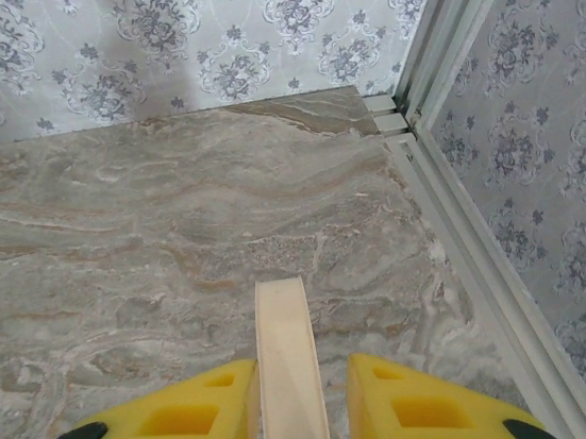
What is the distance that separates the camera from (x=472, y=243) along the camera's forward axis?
14.36 inches

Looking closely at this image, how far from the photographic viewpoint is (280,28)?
36.0 centimetres

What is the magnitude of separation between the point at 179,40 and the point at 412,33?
0.226 metres

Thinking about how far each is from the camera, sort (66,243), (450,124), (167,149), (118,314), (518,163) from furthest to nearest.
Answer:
(450,124) → (167,149) → (518,163) → (66,243) → (118,314)

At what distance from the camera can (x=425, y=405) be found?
0.071 metres

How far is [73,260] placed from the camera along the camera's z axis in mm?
319

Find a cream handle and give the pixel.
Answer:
(289, 368)

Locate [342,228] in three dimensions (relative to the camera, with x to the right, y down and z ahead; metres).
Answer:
(0.042, 0.007, 0.351)

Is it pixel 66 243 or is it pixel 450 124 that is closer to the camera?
pixel 66 243

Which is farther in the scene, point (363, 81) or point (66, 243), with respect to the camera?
point (363, 81)

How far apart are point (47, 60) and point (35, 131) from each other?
0.078 metres

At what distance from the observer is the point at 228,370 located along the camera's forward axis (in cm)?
8.3

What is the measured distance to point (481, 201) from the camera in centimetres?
41.2

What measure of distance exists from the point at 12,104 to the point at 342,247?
29.7 cm

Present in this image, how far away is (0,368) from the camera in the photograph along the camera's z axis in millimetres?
276

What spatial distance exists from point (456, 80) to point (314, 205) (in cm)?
19.6

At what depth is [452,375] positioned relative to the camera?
0.293 meters

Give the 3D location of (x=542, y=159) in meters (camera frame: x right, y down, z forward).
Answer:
(0.199, -0.047, 0.325)
